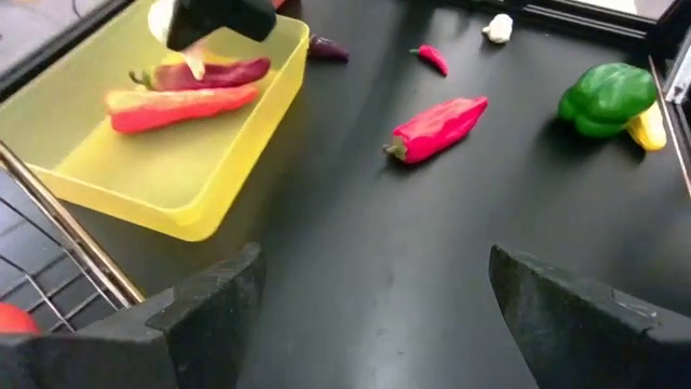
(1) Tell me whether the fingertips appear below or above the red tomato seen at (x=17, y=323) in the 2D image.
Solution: The fingertips appear above the red tomato seen at (x=17, y=323) in the 2D image.
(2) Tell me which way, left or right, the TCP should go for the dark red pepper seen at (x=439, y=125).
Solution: Looks like right.
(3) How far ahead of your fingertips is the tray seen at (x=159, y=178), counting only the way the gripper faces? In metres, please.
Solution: 0.217 metres more.
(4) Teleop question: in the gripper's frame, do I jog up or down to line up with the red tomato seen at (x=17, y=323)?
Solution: For pointing at the red tomato seen at (x=17, y=323), the required vertical shift in the gripper's frame is down.
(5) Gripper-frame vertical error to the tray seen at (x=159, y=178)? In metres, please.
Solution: The gripper's vertical error to the tray seen at (x=159, y=178), expressed in its own frame, is 0.040 metres down.
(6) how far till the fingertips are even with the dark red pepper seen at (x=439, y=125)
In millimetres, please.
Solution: The dark red pepper seen at (x=439, y=125) is 264 millimetres ahead.
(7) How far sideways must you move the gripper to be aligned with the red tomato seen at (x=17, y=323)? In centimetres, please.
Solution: About 20.8 centimetres to the left.
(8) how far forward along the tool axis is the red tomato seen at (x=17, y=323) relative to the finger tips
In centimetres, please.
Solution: Roughly 7.2 centimetres ahead of the tips.
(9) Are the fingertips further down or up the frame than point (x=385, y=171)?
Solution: The fingertips are further down in the frame.
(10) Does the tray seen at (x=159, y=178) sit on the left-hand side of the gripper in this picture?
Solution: Yep.
